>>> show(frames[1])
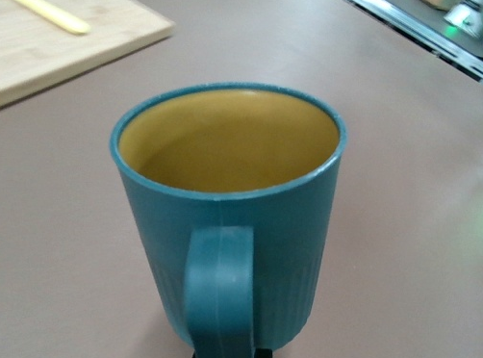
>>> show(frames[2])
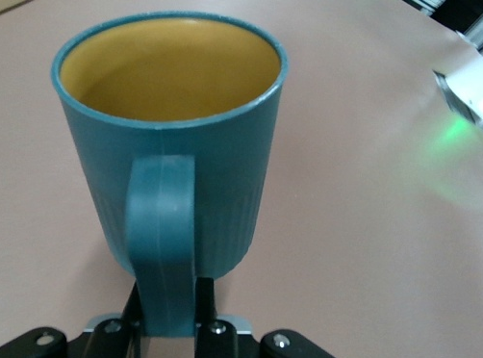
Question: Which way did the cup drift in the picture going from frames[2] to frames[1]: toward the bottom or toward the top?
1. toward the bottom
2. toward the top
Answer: 1. toward the bottom

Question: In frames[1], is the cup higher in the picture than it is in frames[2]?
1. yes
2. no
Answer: 2. no

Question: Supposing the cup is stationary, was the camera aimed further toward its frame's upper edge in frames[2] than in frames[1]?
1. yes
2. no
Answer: 2. no

